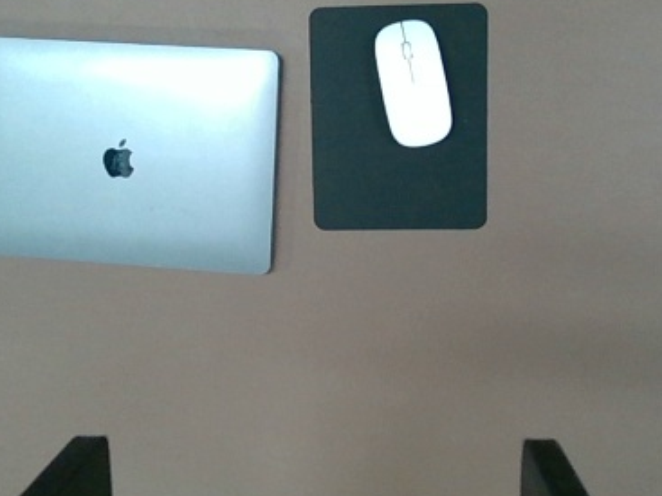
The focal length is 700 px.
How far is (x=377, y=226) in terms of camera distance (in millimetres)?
671

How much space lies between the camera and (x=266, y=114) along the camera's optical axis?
652mm

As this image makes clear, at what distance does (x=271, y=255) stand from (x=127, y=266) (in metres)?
0.14

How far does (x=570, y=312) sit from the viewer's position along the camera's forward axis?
2.190 ft

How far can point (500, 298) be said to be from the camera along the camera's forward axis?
67.2 cm

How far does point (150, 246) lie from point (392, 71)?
0.29m

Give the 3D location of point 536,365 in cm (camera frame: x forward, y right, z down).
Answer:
(68.0, 20.1, 11.4)

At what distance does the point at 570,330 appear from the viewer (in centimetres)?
67.1

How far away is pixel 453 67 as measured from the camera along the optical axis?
2.081ft

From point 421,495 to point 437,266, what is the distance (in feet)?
0.78

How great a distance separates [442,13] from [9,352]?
0.55 meters

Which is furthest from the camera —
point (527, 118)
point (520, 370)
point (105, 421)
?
point (105, 421)

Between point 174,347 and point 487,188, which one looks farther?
point 174,347

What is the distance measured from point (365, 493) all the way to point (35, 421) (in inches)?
13.74

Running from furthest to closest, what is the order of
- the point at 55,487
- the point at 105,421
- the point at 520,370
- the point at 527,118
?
the point at 105,421 > the point at 520,370 > the point at 527,118 > the point at 55,487

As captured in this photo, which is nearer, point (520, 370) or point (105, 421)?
point (520, 370)

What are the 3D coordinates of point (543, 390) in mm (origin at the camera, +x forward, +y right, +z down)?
(684, 209, 139)

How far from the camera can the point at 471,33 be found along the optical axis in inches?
24.68

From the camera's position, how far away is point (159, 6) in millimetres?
653

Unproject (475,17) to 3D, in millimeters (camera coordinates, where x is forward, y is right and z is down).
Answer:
(624, 132, -211)

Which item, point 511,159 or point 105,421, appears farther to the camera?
point 105,421

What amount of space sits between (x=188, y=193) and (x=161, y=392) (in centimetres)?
20.7

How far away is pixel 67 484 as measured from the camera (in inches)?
5.21
